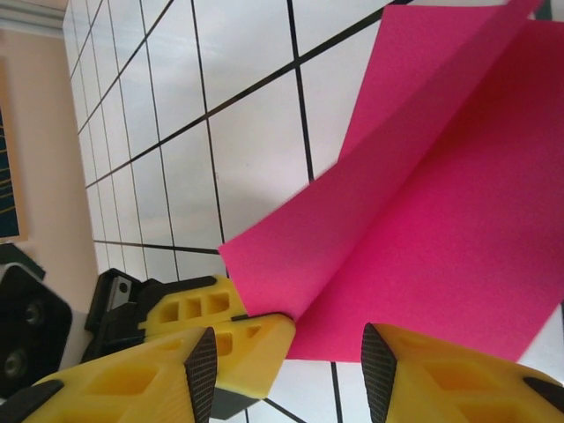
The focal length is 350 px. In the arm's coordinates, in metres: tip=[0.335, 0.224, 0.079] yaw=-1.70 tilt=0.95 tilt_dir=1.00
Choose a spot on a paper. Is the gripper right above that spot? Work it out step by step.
Paper: pixel (429, 233)
Spot straight below the gripper: (424, 290)
Offset right in the image: about 0.002 m
Offset up in the image: about 0.022 m
Image right, in the arm's axes = (cos(yaw), sin(yaw)) = (cos(-1.70), sin(-1.70)) = (-0.129, -0.992)
Image up, in the arm's axes = (-sin(yaw), cos(yaw)) = (0.992, -0.129)
Move = offset right * image right + offset up * image up = 0.002 * (-0.129, -0.992) + 0.022 * (0.992, -0.129) = (0.022, -0.005) m
Target = tip + move = (0.335, 0.224) + (0.022, -0.005) = (0.357, 0.219) m
Distance to move = sqrt(0.022^2 + (-0.005)^2) = 0.023 m
Lined up (within 0.02 m)? 0.023 >= 0.02, so no
